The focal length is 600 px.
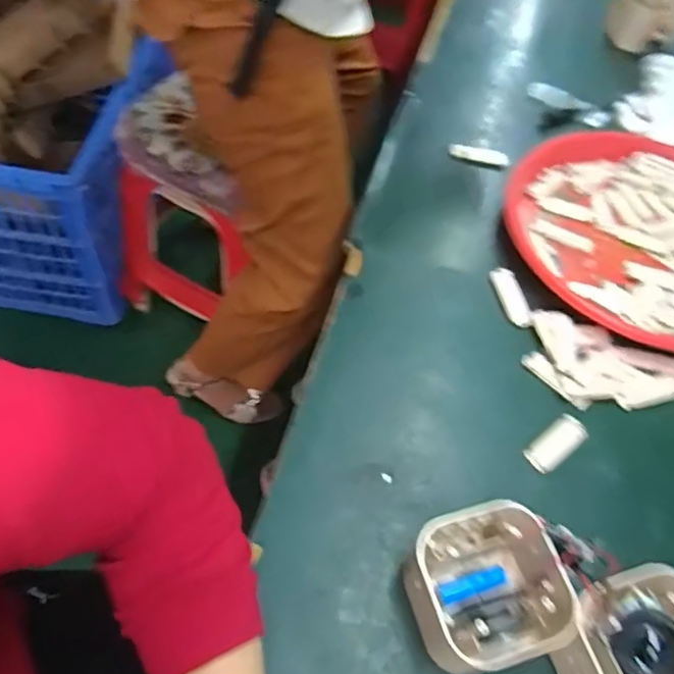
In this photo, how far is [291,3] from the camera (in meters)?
0.616

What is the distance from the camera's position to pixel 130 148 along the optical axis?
1.025 m

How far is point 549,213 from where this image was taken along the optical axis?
63.3 centimetres

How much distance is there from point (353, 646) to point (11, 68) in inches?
51.99

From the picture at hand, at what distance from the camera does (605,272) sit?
59.3 centimetres

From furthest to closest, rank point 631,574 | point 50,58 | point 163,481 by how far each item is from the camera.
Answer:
point 50,58, point 631,574, point 163,481

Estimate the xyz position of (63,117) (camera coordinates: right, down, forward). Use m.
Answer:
(-0.633, -0.508, 1.414)

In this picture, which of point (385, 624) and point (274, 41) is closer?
point (385, 624)

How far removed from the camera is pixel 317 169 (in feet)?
2.525

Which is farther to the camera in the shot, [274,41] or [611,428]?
[274,41]

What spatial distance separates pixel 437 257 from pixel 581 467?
242 mm

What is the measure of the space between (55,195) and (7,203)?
0.119 meters

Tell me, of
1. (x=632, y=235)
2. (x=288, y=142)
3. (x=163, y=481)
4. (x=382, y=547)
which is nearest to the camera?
(x=163, y=481)

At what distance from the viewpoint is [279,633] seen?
401 millimetres

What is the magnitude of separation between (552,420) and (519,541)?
0.133 m

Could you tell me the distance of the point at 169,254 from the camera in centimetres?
154.1

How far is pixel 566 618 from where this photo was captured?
0.366 metres

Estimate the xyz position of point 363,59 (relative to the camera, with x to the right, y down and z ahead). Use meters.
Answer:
(0.046, -0.476, 1.042)

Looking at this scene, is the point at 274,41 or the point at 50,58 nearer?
the point at 274,41

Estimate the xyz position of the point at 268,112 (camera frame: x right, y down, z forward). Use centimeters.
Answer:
(-8.0, -26.5, 71.8)

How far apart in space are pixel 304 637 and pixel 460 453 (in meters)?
0.180

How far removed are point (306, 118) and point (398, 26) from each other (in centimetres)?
105.4

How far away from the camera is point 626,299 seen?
57.1 cm
